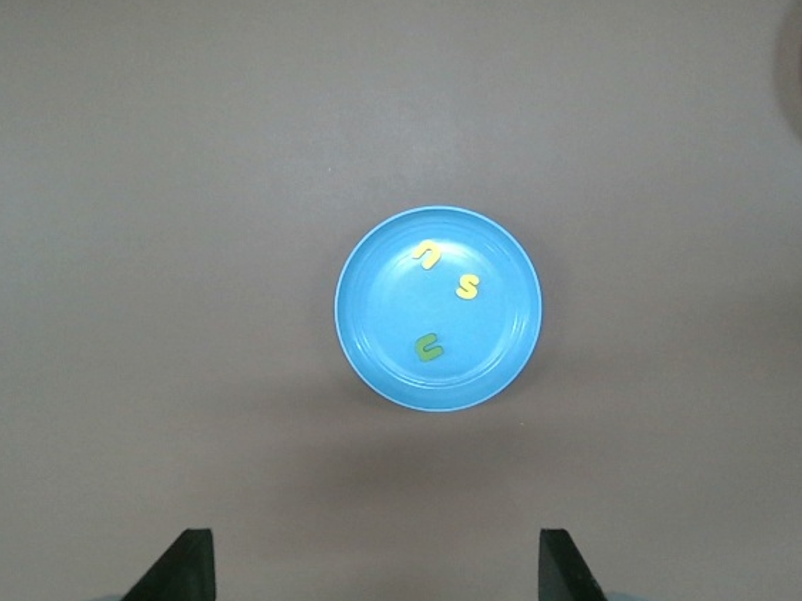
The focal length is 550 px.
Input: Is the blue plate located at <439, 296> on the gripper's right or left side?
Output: Right
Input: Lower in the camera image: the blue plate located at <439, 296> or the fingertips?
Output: The fingertips
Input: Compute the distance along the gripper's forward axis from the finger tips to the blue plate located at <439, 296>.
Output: Approximately 39 centimetres
